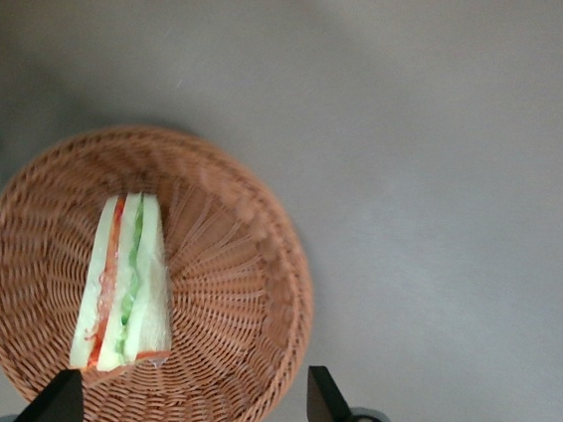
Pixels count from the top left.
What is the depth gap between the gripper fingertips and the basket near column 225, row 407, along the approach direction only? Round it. Around 18 cm to go.
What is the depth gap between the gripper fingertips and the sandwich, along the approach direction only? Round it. Around 12 cm to go.
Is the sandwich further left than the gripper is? Yes.
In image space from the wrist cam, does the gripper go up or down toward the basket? The answer is down.
